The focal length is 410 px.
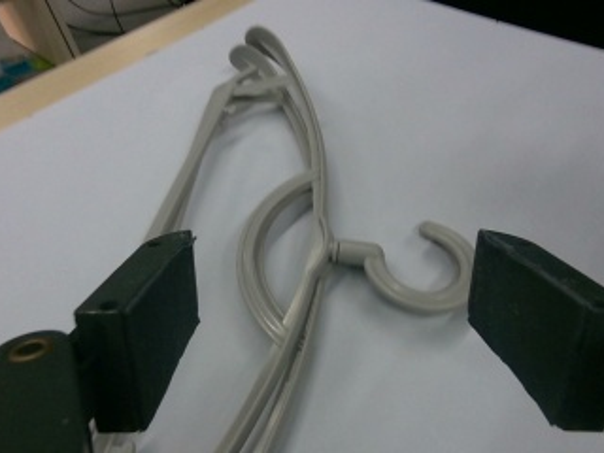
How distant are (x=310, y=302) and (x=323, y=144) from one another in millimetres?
145

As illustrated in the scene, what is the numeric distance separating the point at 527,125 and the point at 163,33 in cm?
40.1

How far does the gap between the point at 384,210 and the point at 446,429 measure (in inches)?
5.47

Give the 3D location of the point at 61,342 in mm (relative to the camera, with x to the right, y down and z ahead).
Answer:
(-39, 19, 65)

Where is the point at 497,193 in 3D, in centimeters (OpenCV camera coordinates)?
(13.8, -2.3, 28.8)

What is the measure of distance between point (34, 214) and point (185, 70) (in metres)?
0.193

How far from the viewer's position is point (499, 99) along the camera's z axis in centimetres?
35.4

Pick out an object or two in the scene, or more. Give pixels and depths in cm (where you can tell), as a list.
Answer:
- hangers (308,189)
- hook (414,301): 22.5 cm

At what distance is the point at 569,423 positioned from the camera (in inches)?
2.86

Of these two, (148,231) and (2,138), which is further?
(2,138)

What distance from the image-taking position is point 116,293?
0.071 m

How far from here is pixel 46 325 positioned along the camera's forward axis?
9.20 inches

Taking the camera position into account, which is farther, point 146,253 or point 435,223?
point 435,223

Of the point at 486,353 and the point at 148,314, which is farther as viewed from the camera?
the point at 486,353

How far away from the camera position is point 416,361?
0.217 meters

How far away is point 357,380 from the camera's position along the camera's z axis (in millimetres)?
212

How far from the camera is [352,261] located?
0.781 ft

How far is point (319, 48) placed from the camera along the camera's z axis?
0.413 meters
